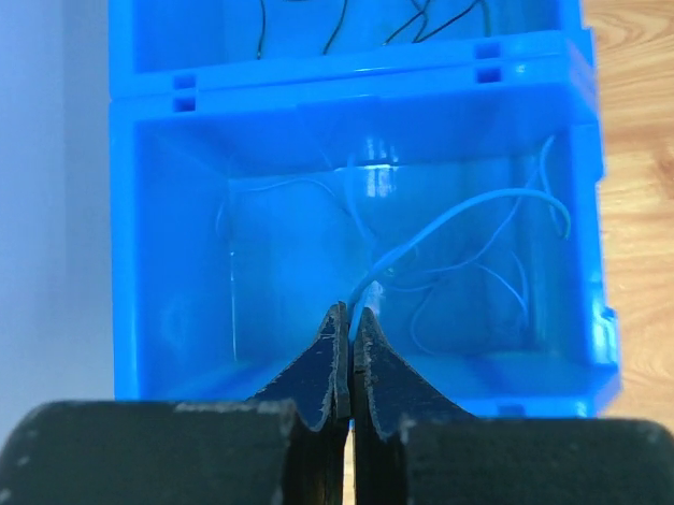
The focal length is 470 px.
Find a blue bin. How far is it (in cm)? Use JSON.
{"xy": [278, 179], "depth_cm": 31.5}
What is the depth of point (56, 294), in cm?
26.2
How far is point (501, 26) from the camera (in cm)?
30.2
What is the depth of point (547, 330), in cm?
28.5
